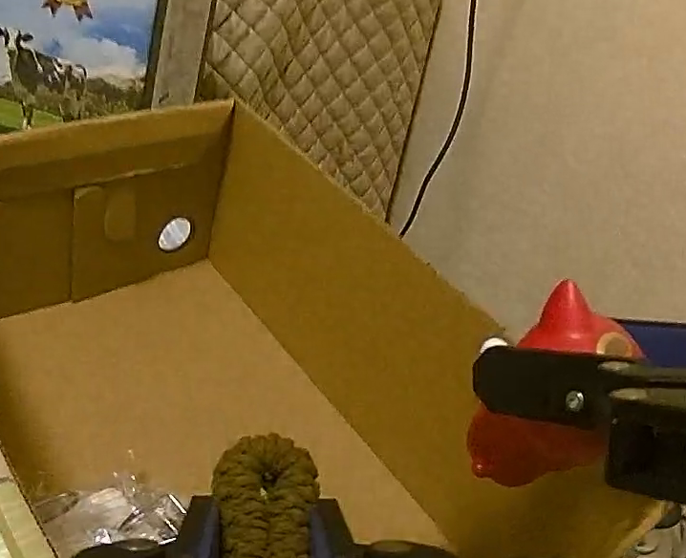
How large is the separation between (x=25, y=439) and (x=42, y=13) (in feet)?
1.060

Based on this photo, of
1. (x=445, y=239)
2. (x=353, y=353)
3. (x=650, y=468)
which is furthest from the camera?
(x=445, y=239)

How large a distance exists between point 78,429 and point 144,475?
4.7 cm

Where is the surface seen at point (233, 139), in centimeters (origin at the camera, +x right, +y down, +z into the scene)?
(-6.8, -9.0, 44.4)

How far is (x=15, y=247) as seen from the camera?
1.265 ft

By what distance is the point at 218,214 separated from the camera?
48.0 centimetres

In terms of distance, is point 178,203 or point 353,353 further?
point 178,203

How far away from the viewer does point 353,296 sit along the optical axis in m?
0.392

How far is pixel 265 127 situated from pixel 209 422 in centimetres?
17.6

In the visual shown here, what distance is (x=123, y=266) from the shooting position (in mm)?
453

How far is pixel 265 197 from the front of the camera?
43.4 centimetres

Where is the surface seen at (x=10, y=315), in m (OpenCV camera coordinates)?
(-0.207, 0.021, 0.413)

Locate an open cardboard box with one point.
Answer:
(97, 368)

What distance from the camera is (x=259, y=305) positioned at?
473 millimetres

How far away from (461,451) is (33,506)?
0.220 m

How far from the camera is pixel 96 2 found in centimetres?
47.0

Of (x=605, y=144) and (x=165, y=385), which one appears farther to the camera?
(x=605, y=144)

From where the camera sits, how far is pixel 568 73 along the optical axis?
78.8 cm
